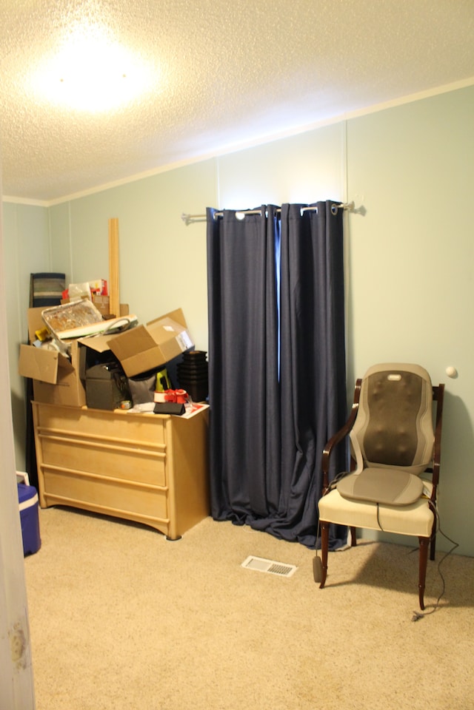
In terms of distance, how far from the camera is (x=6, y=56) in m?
2.12

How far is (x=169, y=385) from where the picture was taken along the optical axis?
354cm

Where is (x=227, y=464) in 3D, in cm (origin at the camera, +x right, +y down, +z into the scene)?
(-6, 70, 340)

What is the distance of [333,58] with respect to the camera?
7.43 ft

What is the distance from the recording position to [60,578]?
9.23 feet

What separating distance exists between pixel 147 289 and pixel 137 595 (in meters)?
2.16

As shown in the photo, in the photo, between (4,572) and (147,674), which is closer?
(4,572)

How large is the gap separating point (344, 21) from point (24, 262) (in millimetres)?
3247

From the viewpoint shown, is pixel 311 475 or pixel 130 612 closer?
pixel 130 612

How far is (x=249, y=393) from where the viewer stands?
331 cm

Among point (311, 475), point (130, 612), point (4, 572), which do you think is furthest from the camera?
point (311, 475)

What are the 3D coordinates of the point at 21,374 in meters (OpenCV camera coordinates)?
(-1.55, 0.14, 3.78)

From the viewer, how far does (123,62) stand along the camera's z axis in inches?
87.7

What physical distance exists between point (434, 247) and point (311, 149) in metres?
0.95

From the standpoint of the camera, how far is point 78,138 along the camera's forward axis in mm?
3105

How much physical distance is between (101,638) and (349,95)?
9.34 ft

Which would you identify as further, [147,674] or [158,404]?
[158,404]

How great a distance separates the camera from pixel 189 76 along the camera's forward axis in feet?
7.79

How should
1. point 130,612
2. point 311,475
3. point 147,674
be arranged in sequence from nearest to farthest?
point 147,674 < point 130,612 < point 311,475

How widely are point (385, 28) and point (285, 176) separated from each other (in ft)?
4.08

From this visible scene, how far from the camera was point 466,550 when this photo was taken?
9.24ft

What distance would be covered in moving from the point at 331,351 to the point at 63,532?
2.07 m

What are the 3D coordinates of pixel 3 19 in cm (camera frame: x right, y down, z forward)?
(-82, -117, 184)
